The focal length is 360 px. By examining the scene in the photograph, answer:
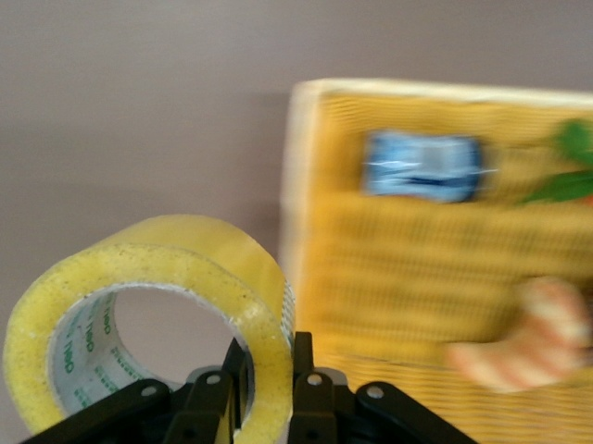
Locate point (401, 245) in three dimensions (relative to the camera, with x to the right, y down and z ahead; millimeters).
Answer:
(87, 19, 302)

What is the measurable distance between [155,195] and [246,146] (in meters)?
0.09

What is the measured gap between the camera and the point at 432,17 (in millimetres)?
244

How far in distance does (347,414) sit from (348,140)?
19.7cm

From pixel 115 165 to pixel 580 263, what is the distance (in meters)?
0.40

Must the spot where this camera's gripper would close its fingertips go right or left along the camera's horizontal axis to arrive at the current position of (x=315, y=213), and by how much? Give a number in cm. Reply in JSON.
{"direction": "right", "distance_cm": 2.3}

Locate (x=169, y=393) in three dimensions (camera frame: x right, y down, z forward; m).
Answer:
(-0.041, 0.054, 0.113)

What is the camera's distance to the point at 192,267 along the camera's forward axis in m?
0.12

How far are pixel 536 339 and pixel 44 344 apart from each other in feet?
1.10

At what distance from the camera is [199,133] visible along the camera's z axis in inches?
11.21

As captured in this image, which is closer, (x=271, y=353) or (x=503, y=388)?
(x=271, y=353)

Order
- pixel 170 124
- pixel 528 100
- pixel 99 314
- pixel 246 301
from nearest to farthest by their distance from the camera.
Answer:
pixel 246 301 → pixel 99 314 → pixel 528 100 → pixel 170 124

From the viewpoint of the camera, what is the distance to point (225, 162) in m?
0.29

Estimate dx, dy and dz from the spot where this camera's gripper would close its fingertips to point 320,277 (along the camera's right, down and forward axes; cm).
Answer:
(3.0, -1.2, 15.2)

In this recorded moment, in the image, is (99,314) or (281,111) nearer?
(99,314)

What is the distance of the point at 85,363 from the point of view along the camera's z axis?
152mm

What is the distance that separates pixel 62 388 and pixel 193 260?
0.260 feet

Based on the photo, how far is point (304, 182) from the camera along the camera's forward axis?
0.748 ft

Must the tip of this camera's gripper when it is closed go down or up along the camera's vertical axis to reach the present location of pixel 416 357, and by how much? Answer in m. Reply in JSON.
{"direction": "down", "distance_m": 0.068}

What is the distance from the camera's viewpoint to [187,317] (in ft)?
1.14

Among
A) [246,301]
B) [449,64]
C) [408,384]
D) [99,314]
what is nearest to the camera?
[246,301]

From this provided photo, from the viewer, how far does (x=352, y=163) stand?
10.81 inches

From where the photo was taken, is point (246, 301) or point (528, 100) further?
point (528, 100)

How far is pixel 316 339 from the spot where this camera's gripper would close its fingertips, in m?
0.19

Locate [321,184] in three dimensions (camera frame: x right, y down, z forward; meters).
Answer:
(0.016, -0.028, 0.257)

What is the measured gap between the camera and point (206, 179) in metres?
0.30

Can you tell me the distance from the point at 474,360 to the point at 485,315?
0.04 meters
